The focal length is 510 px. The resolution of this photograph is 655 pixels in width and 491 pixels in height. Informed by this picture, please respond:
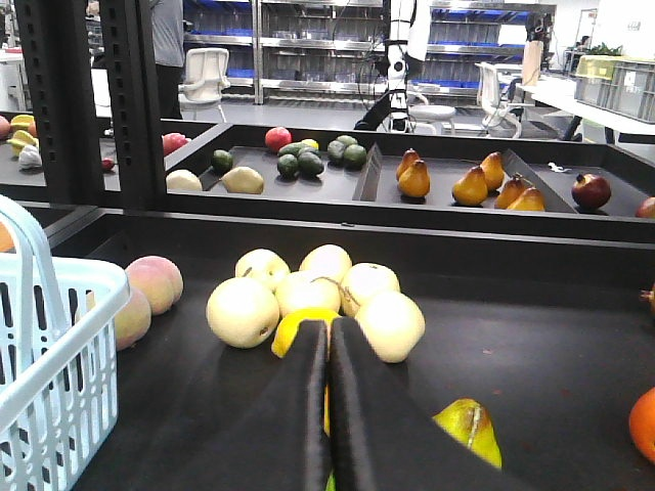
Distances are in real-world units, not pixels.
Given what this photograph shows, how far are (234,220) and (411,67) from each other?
1.787 m

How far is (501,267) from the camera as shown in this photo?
802mm

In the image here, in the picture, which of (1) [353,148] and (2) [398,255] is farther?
(1) [353,148]

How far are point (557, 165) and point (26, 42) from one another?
1.376m

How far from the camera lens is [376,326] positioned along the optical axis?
22.12 inches

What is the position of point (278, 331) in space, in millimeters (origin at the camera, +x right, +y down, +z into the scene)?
(-49, 113, 562)

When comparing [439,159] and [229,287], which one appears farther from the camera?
[439,159]

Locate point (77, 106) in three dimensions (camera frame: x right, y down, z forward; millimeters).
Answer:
(-405, -203, 843)

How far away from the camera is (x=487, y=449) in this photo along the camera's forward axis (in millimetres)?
394

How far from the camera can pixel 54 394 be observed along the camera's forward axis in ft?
1.186

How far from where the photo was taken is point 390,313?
566 millimetres

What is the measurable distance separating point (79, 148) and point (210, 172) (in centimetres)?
44.9

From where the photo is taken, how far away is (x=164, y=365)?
1.868ft

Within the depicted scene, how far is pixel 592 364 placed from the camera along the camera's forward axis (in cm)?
60.4

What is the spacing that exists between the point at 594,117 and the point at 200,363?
2.157 meters

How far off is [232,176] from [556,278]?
2.126ft

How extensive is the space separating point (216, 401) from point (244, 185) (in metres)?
0.611

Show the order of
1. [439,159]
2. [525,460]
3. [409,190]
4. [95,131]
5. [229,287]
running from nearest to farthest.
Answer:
1. [525,460]
2. [229,287]
3. [95,131]
4. [409,190]
5. [439,159]

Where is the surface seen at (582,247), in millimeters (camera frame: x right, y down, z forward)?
(395, 26, 776)

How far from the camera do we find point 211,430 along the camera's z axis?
1.584 ft

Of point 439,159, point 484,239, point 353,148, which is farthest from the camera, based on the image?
point 439,159

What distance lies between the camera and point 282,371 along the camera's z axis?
0.092m

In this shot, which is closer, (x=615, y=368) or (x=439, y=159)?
(x=615, y=368)
